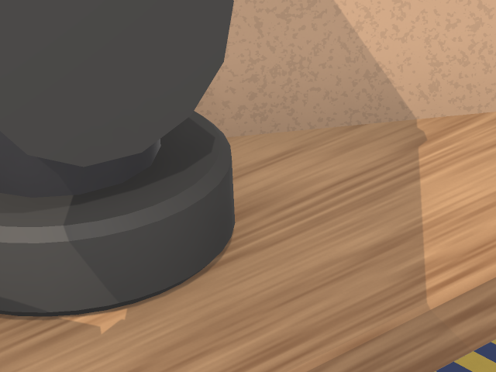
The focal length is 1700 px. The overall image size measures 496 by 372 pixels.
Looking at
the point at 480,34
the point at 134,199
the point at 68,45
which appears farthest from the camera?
the point at 480,34

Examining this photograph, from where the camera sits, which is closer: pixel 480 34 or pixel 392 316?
pixel 392 316

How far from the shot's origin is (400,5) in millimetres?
700

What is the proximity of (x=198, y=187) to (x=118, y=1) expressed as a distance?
0.079m

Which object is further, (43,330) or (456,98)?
(456,98)

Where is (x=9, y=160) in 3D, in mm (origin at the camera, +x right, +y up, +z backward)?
(-83, 9, -589)

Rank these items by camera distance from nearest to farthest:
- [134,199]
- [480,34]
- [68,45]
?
[68,45] → [134,199] → [480,34]

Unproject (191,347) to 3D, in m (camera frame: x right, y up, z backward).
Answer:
(-0.019, -0.054, -0.565)

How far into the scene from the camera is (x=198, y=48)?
575 mm

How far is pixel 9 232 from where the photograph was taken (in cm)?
57.2

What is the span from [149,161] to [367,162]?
0.374 ft

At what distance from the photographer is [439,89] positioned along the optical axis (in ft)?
2.359

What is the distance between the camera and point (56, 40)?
54.8 centimetres

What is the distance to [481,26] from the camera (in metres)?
0.709

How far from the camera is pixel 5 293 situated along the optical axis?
58.1 cm

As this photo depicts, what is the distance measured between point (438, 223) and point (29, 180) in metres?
0.156

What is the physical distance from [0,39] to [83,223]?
73mm

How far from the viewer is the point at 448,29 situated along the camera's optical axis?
0.707 metres

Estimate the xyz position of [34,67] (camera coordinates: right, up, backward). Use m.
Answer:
(-0.069, 0.038, -0.548)

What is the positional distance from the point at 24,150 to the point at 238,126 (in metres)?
0.171

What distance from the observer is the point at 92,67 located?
558mm

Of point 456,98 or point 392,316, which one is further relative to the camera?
point 456,98

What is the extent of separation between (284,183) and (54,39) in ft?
0.507
